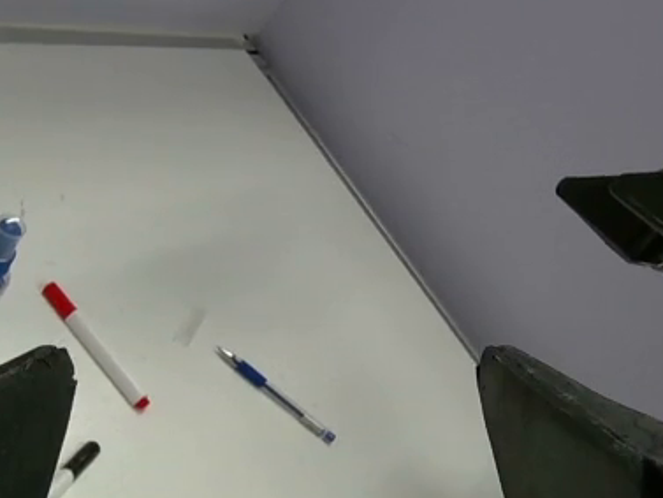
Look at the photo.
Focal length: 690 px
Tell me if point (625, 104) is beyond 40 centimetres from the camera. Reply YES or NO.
YES
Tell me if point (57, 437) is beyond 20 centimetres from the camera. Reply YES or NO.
NO
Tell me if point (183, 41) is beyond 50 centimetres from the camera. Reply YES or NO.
YES
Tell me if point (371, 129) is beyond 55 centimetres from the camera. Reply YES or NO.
YES
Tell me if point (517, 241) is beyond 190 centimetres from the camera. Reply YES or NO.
NO
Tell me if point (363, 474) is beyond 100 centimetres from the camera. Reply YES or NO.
NO
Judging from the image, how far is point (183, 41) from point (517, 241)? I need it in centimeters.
49.2 centimetres
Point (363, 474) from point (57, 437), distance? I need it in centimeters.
52.4 centimetres
